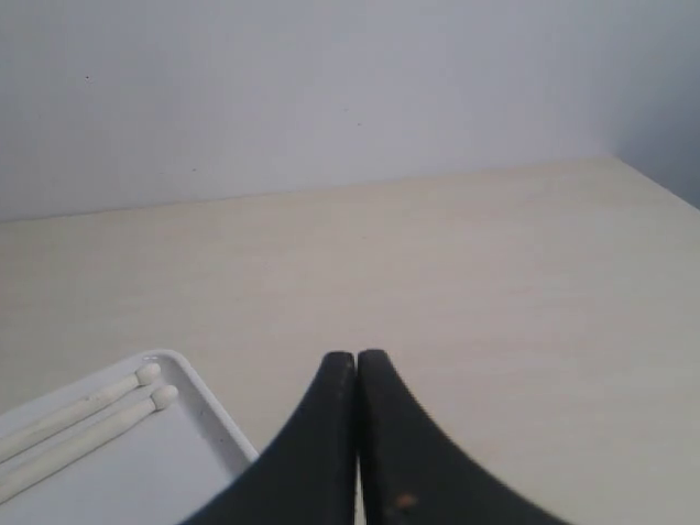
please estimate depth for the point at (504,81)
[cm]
64.7
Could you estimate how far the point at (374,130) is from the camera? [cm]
67.0
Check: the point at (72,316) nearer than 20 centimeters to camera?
nope
